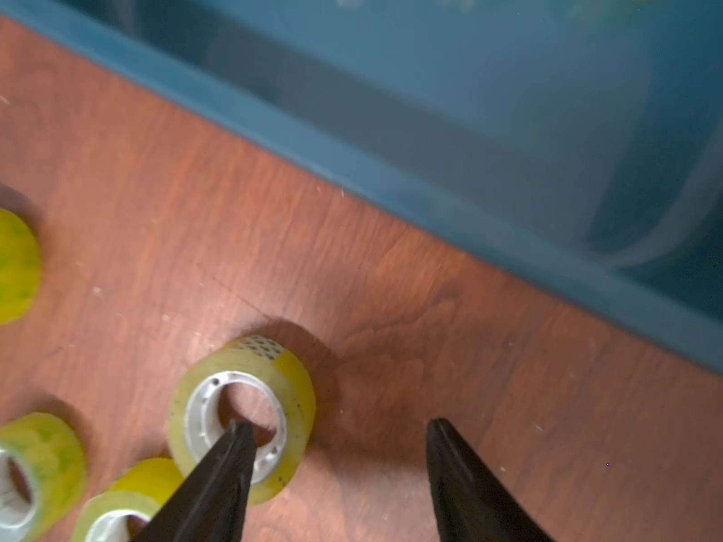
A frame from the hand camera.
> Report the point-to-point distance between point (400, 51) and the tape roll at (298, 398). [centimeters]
About 11.7 cm
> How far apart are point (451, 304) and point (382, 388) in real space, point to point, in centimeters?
About 3.8 cm
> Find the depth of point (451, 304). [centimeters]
About 11.1 cm
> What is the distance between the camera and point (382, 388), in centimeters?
About 11.3 cm
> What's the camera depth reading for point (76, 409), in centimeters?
About 12.0 cm
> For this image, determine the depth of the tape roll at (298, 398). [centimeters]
About 10.0 cm
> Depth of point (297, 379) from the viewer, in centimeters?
About 10.4 cm
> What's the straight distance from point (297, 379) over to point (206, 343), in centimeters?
About 4.1 cm
